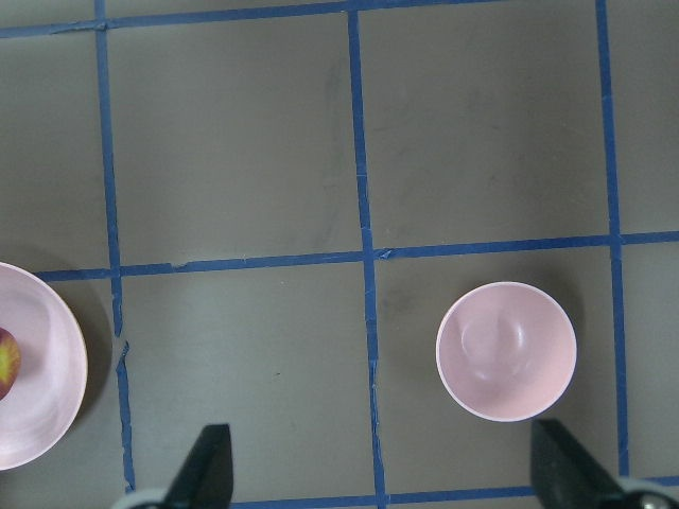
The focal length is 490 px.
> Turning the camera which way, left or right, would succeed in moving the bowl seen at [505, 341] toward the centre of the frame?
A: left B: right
B
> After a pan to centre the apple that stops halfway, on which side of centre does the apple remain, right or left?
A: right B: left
B
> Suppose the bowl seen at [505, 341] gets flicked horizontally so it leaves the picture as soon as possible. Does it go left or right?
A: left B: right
B
